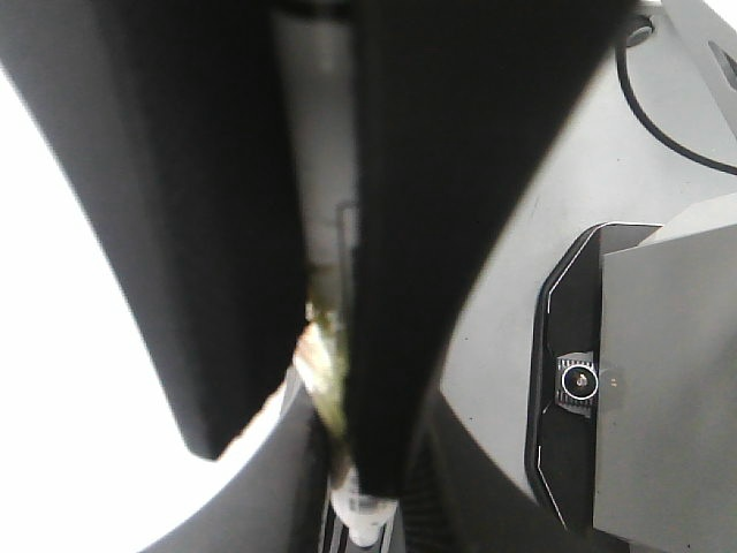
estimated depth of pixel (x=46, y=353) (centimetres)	19.5
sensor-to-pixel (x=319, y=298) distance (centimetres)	7.2
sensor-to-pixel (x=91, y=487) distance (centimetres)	19.5
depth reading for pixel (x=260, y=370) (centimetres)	6.6
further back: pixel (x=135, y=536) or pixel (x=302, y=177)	pixel (x=135, y=536)
